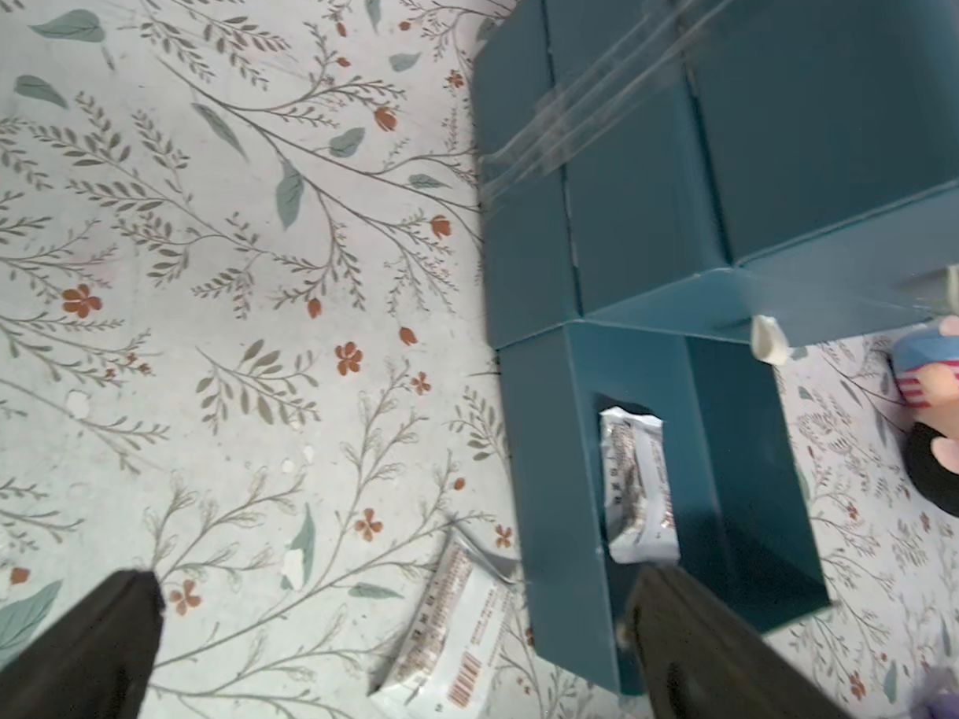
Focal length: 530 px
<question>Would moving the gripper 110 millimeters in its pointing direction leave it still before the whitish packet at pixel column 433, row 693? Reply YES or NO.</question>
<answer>NO</answer>
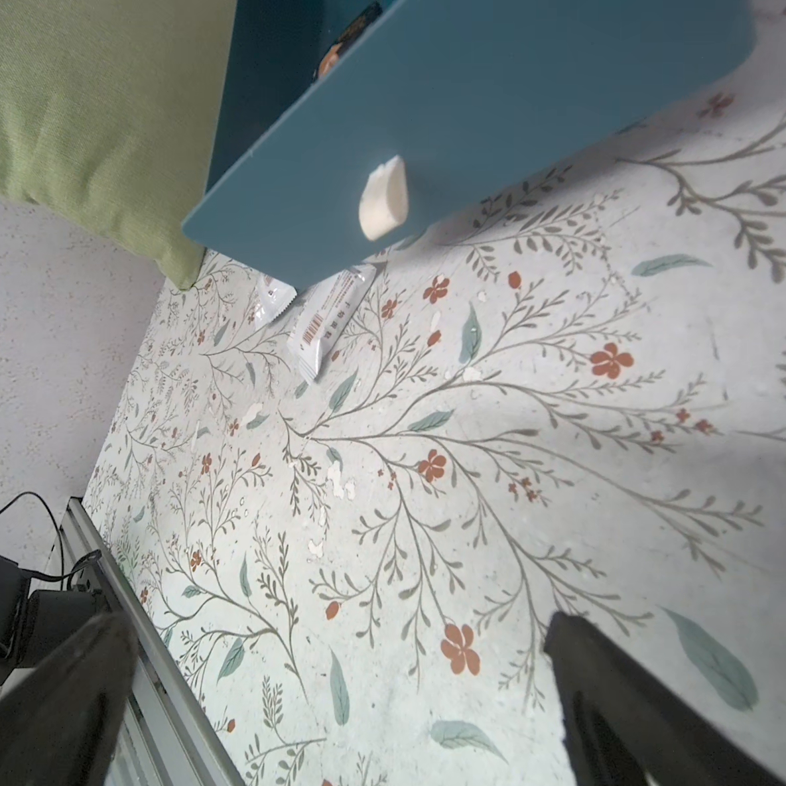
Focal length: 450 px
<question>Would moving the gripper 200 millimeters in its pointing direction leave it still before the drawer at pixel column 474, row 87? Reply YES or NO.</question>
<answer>NO</answer>
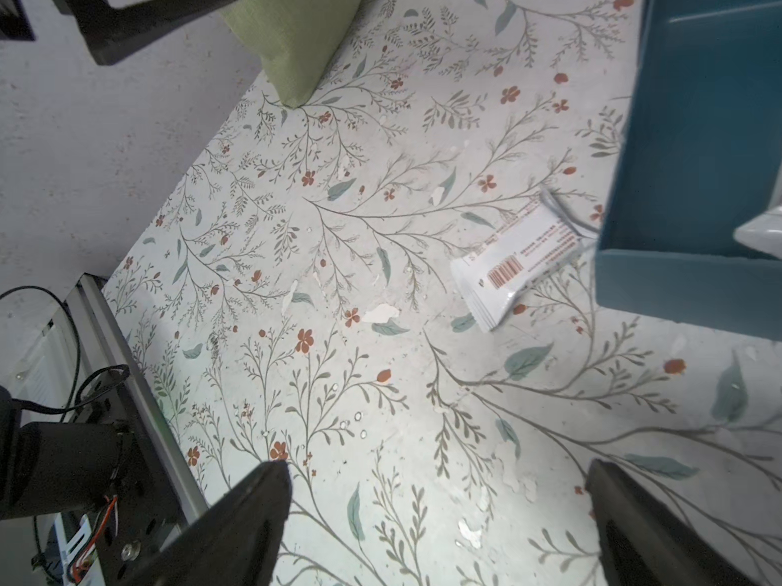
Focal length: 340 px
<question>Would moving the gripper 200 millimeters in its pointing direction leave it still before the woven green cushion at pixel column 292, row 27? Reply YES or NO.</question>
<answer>YES</answer>
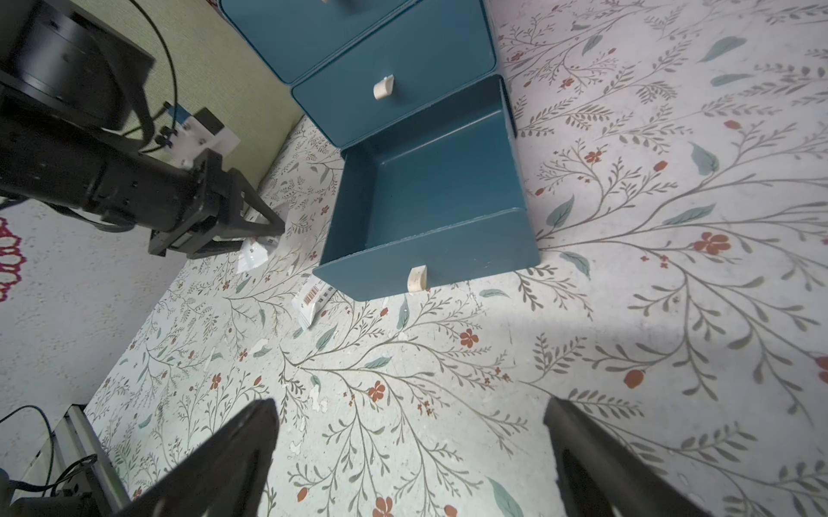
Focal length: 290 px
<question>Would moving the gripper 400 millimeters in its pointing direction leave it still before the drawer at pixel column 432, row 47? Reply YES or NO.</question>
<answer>NO</answer>
